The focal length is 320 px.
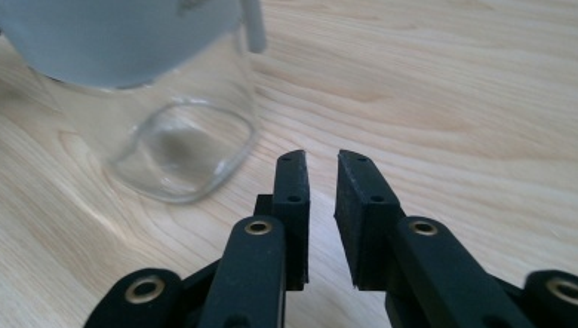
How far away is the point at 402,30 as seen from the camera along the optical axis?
0.858 feet

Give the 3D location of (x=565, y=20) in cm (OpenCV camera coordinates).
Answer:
(22.8, -11.9, 26.1)

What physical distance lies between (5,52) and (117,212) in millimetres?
219

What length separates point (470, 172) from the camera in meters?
0.167

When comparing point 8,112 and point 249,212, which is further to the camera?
point 8,112

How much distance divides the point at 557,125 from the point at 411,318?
189 millimetres

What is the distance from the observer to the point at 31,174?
0.605 ft

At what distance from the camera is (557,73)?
216mm

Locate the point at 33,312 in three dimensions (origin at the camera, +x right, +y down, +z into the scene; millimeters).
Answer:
(-108, 62, 136)

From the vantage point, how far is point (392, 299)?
0.071m

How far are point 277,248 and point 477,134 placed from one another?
0.548 feet

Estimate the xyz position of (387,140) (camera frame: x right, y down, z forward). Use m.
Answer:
(0.057, -0.014, 0.185)

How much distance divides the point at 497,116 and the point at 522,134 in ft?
0.058

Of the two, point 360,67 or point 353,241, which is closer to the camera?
point 353,241

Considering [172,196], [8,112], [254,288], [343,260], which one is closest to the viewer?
[254,288]

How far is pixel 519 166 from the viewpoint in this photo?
0.550 feet

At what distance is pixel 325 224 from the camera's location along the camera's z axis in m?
0.153

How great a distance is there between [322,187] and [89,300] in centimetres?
11.6

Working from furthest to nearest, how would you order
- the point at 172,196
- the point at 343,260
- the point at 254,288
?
the point at 172,196 → the point at 343,260 → the point at 254,288

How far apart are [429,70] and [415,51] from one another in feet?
0.083

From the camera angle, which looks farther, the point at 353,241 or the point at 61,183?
the point at 61,183

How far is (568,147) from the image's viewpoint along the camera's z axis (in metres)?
0.174

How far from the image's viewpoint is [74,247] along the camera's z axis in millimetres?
153
